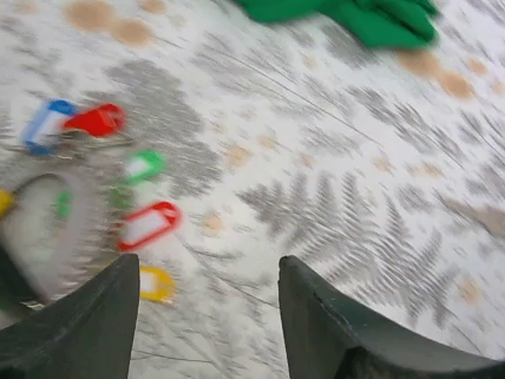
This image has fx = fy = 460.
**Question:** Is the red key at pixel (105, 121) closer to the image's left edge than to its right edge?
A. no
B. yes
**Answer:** B.

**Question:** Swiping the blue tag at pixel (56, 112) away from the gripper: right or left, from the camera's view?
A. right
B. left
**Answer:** B.

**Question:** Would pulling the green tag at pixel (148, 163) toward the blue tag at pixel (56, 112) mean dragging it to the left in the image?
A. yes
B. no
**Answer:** A.

